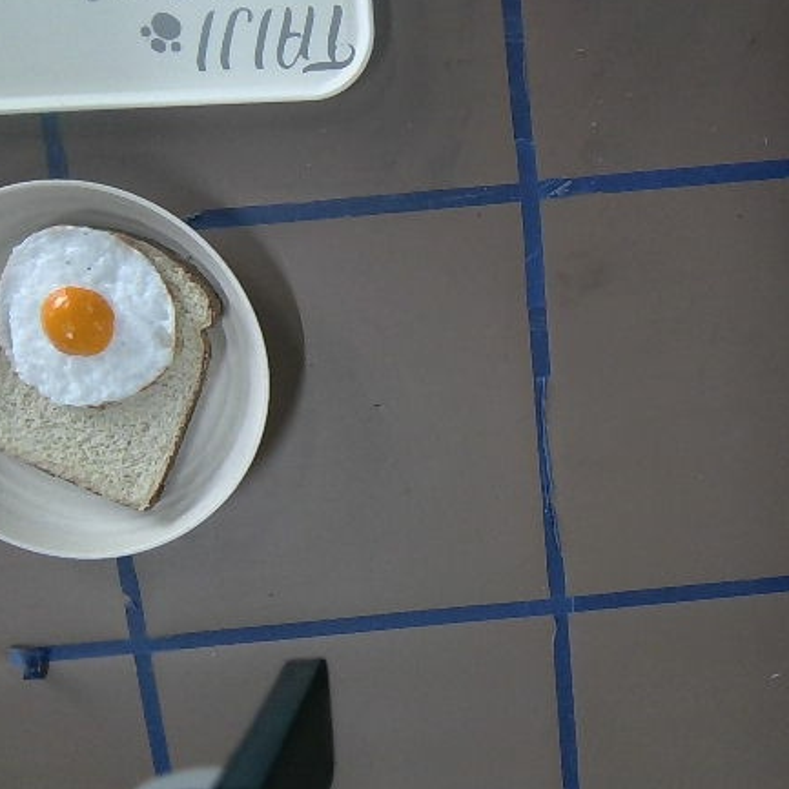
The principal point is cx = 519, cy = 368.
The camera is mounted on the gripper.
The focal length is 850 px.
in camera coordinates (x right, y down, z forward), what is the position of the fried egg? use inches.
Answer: [-8.6, -1.1, 16.8]
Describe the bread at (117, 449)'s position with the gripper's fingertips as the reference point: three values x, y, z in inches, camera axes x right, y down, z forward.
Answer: [-8.9, -0.6, 11.4]
